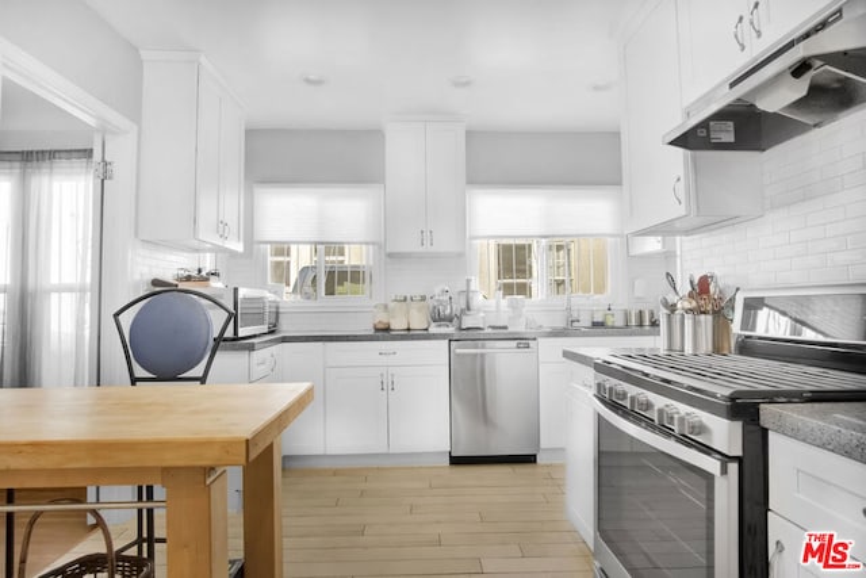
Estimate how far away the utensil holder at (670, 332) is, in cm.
202.0
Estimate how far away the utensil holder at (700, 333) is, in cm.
193.9
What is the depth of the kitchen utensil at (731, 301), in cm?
197.9
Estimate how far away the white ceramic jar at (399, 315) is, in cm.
391.0
